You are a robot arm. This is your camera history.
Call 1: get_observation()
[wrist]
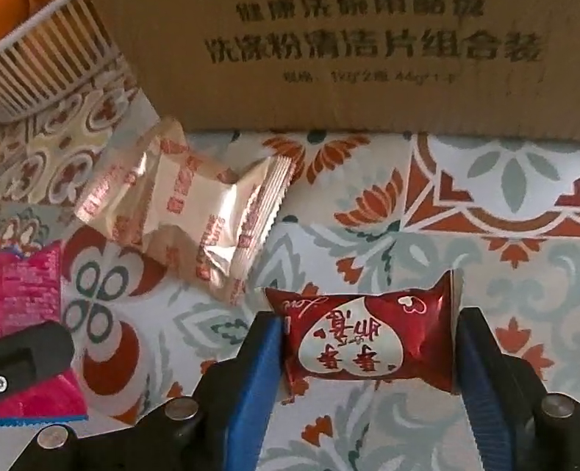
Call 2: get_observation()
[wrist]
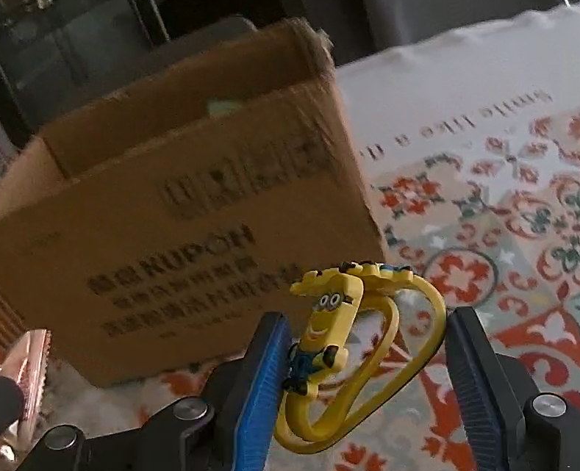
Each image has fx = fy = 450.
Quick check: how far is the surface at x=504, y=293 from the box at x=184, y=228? 186 millimeters
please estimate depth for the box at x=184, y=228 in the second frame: 221 millimeters
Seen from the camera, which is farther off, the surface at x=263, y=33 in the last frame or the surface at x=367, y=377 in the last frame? the surface at x=263, y=33 in the last frame
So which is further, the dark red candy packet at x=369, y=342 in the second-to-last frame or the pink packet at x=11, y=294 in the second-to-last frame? the pink packet
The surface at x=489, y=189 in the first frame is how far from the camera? 172 millimeters
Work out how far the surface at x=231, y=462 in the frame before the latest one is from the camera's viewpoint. 69 millimeters
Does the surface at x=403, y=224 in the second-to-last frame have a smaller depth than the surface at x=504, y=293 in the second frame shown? yes
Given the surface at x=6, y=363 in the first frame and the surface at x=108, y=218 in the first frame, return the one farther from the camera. the surface at x=108, y=218 in the first frame
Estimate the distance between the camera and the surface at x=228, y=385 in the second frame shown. 90 millimeters
